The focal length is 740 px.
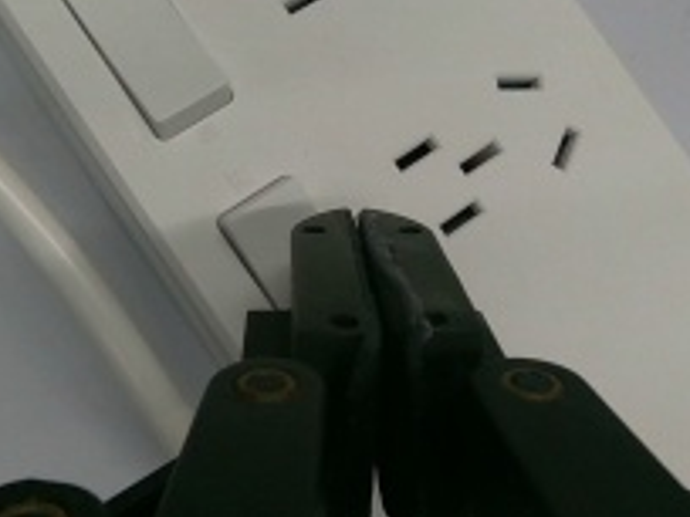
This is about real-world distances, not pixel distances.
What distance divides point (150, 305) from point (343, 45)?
0.056 metres

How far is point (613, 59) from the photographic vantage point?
131 millimetres

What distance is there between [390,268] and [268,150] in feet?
0.120

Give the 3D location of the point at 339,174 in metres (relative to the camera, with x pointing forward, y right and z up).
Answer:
(0.116, -0.001, 0.013)

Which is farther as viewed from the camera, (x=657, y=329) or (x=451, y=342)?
(x=657, y=329)

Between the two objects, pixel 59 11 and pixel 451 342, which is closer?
pixel 451 342

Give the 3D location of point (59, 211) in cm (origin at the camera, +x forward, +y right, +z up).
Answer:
(12.9, -5.1, 0.8)

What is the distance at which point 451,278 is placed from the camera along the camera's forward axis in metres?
0.086

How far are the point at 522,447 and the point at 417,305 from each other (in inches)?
0.82

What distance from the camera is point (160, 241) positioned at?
0.108 m

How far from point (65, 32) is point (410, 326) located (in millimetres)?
72

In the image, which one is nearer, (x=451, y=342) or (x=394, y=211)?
(x=451, y=342)

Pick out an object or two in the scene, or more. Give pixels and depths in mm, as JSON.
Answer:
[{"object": "strip", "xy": [536, 184], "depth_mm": 123}]

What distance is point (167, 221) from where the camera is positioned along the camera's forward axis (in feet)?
0.357

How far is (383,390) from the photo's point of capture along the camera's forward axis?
0.271ft

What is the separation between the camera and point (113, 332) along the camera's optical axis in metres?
0.109

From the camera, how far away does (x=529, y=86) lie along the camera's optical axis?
0.129m

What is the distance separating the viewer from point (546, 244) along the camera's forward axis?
0.121m
